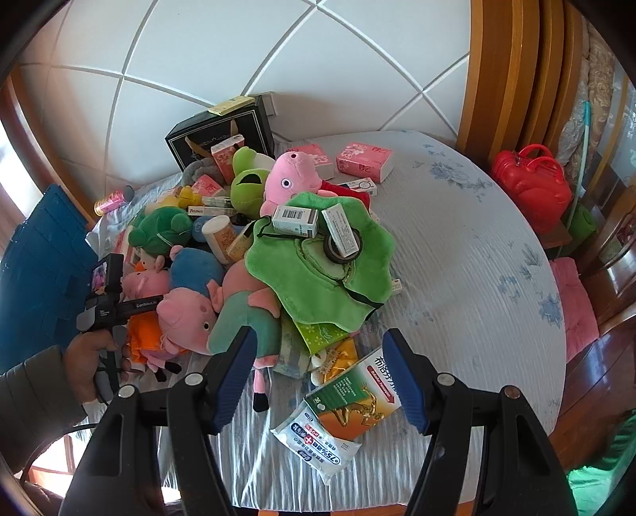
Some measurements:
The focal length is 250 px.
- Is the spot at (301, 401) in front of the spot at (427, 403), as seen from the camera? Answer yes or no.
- No.
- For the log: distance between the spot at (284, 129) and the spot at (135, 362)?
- 74.2cm.
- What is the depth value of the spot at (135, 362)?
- 33.0cm.
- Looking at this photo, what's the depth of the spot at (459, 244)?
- 41.8cm.
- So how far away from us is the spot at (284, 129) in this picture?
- 68.2cm.
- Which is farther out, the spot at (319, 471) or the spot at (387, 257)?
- The spot at (387, 257).
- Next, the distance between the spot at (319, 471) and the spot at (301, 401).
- 10.9cm.
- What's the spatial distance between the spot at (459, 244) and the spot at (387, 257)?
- 17.8cm.
